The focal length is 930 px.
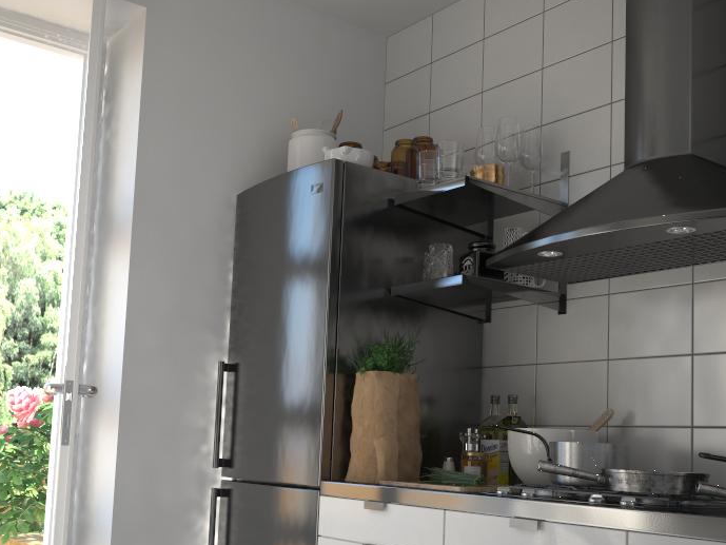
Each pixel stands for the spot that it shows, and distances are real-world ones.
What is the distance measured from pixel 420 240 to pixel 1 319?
9.71 meters

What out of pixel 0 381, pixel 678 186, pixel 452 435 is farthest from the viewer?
pixel 0 381

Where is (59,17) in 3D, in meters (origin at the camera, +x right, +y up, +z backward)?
(-1.05, 0.88, -3.25)

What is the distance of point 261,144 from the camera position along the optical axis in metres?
3.39

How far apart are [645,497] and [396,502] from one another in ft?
2.11

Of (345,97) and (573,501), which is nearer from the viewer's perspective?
(573,501)

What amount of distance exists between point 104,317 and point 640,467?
5.77ft

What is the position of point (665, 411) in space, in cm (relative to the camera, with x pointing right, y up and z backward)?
(82, -38, -258)

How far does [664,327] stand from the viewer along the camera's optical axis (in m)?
2.63

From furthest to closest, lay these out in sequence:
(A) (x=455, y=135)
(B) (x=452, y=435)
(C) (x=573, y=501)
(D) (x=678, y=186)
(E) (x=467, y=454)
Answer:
(A) (x=455, y=135)
(B) (x=452, y=435)
(E) (x=467, y=454)
(D) (x=678, y=186)
(C) (x=573, y=501)

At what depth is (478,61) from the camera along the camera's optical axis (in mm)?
3390

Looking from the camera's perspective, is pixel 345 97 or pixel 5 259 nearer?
pixel 345 97

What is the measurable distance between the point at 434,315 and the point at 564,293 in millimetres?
407

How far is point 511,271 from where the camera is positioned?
2.75 m

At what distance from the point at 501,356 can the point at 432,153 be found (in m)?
0.70

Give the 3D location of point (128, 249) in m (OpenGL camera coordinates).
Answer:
(-0.77, 0.08, -3.03)

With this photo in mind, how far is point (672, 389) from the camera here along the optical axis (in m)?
2.58

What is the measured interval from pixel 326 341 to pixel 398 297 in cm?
32

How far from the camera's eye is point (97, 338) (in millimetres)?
3134

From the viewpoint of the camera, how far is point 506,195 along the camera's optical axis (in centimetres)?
282

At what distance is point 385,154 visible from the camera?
3735mm

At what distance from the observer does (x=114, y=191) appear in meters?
3.19

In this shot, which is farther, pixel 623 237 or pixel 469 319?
pixel 469 319
